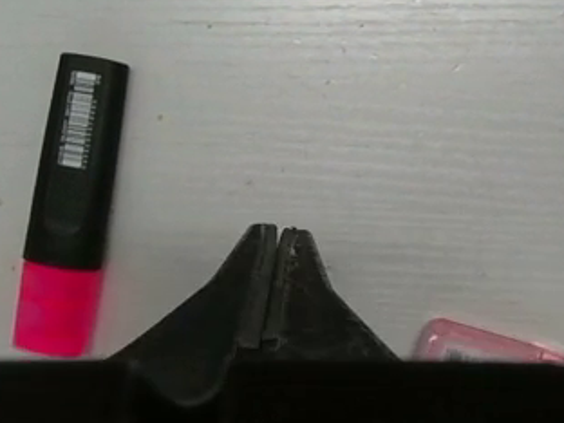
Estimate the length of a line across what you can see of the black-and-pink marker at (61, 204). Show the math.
Physical size ≈ 2.6 cm
Endpoints: (32, 201), (109, 211)
Apparent size = √((109 - 32)² + (211 - 201)²) = 78 px
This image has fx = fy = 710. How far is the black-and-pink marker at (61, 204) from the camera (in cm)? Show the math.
Distance from the camera = focal length · physical size / apparent size = 710 · 2.6 / 78 = 23.7 cm
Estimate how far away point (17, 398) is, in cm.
3.3
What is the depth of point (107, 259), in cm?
25.8
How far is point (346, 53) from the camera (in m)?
0.250
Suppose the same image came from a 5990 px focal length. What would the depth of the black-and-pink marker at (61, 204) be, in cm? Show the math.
Distance from the camera = focal length · physical size / apparent size = 5990 · 2.6 / 78 = 199.7 cm
